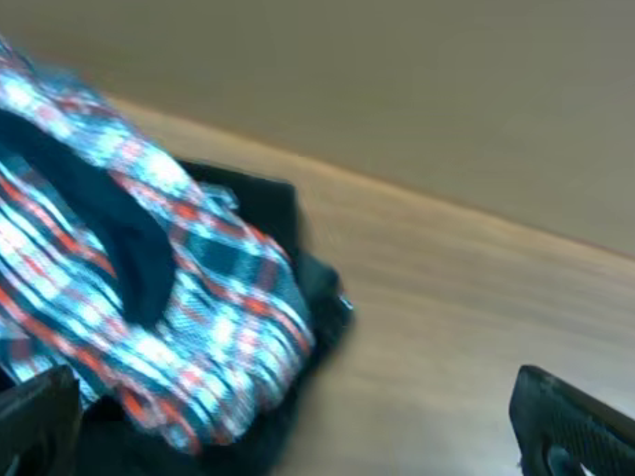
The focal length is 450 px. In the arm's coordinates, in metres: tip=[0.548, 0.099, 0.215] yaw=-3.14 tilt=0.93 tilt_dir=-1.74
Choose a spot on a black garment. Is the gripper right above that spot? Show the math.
Black garment: at (131, 235)
Going straight down, the gripper lands at: (234, 418)
Offset right in the picture ≈ -0.057 m
Offset up in the picture ≈ 0.079 m
Picture right, in the arm's axes = (cos(yaw), sin(yaw)) = (cos(-3.14), sin(-3.14)) = (-1.000, -0.002)
Picture up, in the arm's axes = (-sin(yaw), cos(yaw)) = (0.002, -1.000)
Move = offset right × picture right + offset up × picture up = -0.057 × (-1.000, -0.002) + 0.079 × (0.002, -1.000) = (0.057, -0.079) m
Target = tip + move = (0.548, 0.099) + (0.057, -0.079) = (0.605, 0.020) m
Length of the move = √(0.057² + (-0.079)²) = 0.097 m
Lined up (within 0.02 m)? 0.097 ≥ 0.02, so no
